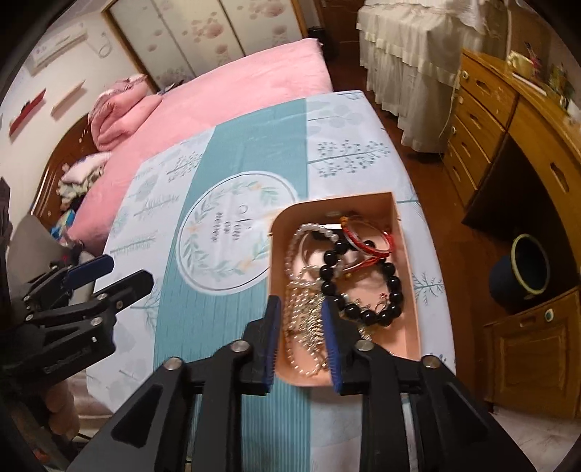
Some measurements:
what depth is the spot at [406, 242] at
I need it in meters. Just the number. 0.236
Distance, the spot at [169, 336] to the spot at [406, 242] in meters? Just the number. 0.332
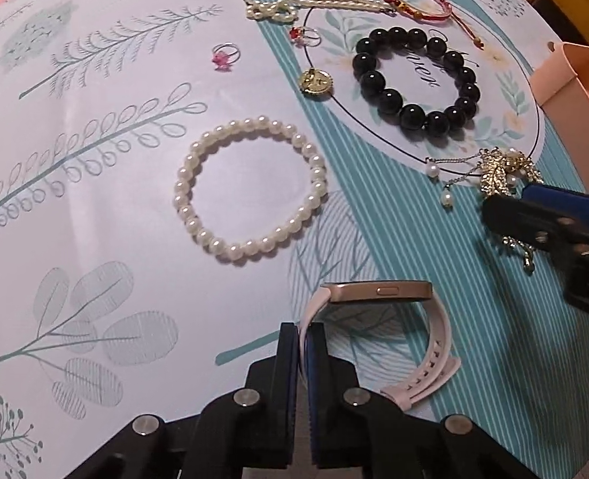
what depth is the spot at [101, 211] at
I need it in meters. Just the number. 0.149
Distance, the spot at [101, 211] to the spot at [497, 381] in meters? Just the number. 0.232
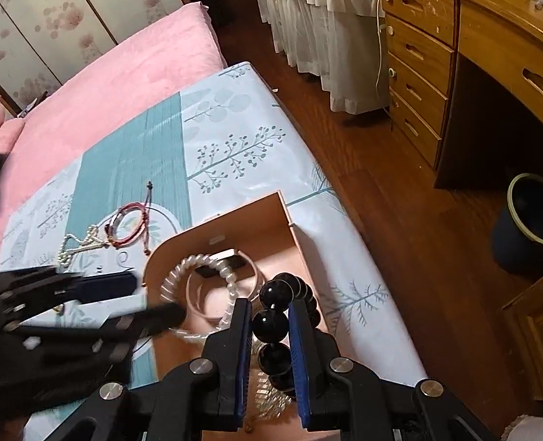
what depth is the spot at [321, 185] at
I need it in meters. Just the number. 0.288
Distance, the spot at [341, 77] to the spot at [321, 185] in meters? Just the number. 0.976
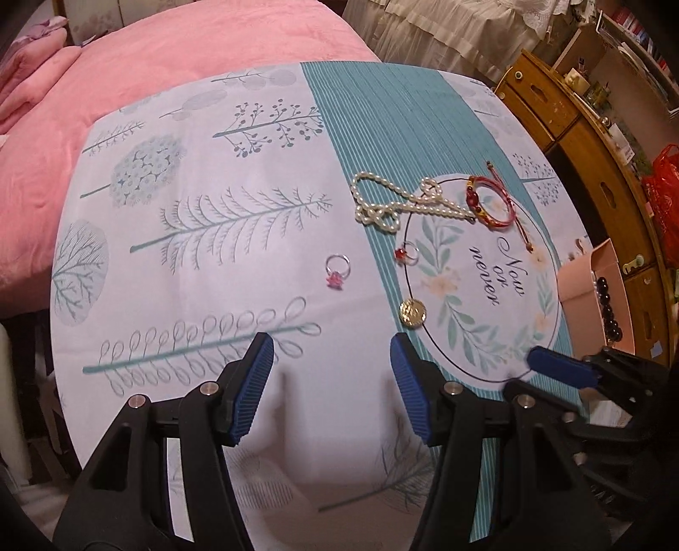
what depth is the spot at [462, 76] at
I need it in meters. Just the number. 0.339
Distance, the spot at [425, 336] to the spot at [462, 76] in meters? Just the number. 0.465
